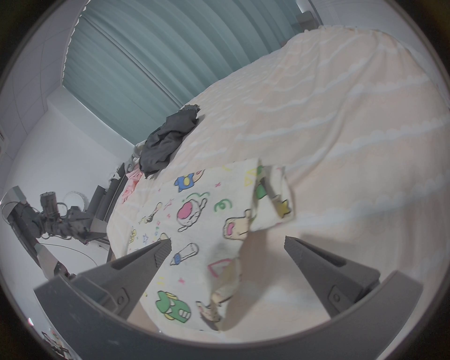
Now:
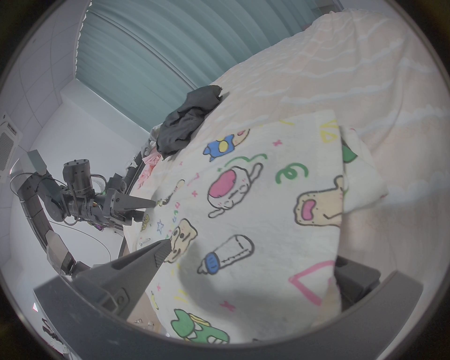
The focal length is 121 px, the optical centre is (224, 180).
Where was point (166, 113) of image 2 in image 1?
[150, 127]
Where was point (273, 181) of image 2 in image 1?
[212, 210]
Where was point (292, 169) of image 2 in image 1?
[223, 203]
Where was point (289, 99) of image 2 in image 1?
[244, 135]
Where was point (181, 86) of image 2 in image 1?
[165, 101]
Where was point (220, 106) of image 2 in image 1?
[195, 130]
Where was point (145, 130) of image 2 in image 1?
[130, 142]
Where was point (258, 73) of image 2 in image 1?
[230, 98]
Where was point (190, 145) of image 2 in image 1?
[168, 167]
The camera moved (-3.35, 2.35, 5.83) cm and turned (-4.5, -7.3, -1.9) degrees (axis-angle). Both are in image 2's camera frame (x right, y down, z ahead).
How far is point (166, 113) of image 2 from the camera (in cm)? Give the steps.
Same point in image 1: (150, 127)
Lens distortion: too large to triangulate
Depth by eye ≈ 179.2 cm
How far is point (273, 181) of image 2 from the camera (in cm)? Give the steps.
Same point in image 1: (212, 210)
Lens distortion: small
Corrected for the turn = (212, 210) rotated by (4.5, 7.3, 1.9) degrees = (227, 200)
Shift in x = 227 − 273 = -46 px
Pixels from centre = 227 − 224 = 3 px
Depth = (focal length × move right − pixels from centre × move ahead) ÷ shift = (121 × (-3.35) − 3 × 5.83) ÷ (-46) = (-405.35 − 17.49) ÷ (-46) = -422.84 ÷ (-46) = 9.2 cm
